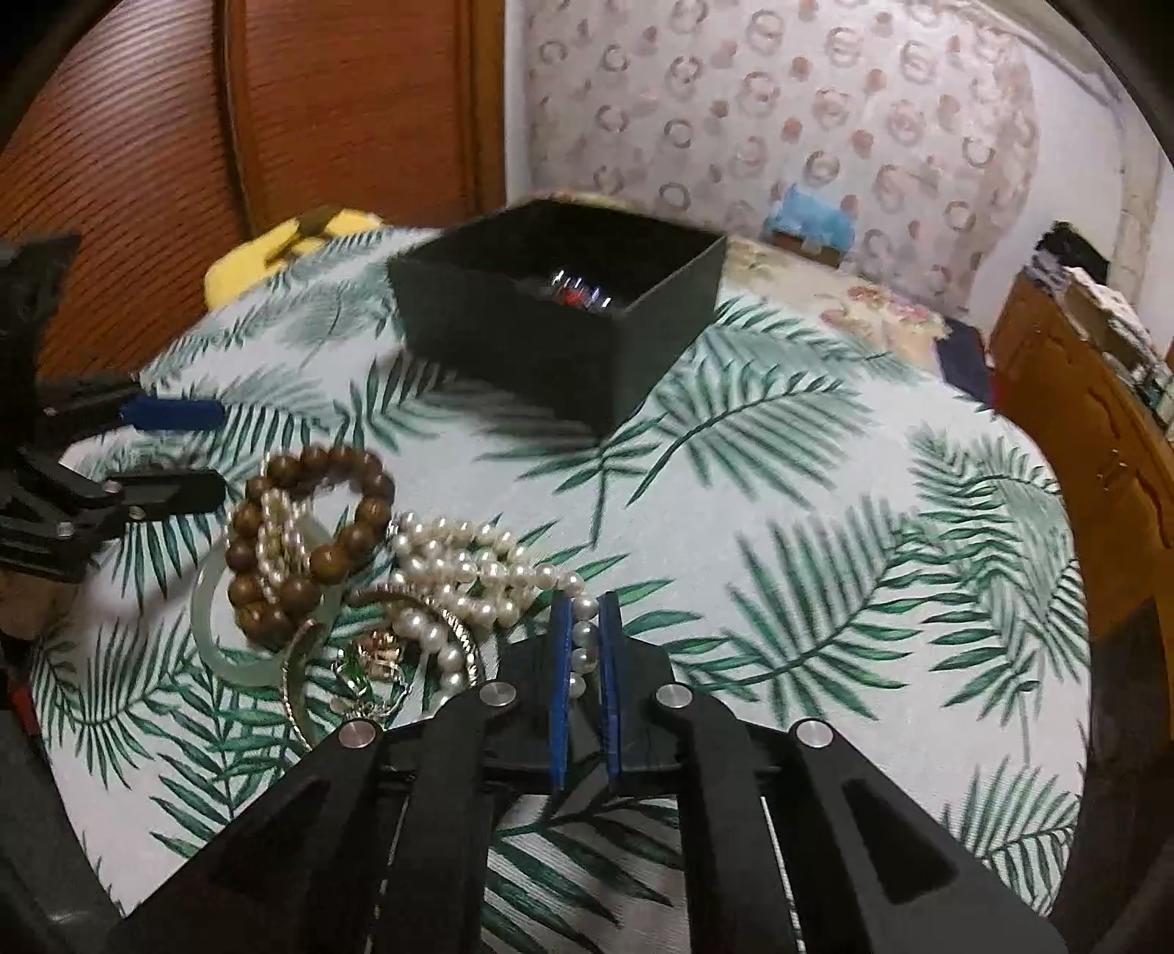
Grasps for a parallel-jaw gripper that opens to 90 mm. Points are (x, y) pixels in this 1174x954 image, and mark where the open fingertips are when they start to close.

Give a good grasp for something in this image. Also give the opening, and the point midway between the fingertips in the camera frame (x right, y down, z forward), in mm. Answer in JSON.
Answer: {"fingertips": [[218, 544], [387, 595]], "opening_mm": 89, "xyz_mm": [-107, 26, 136]}

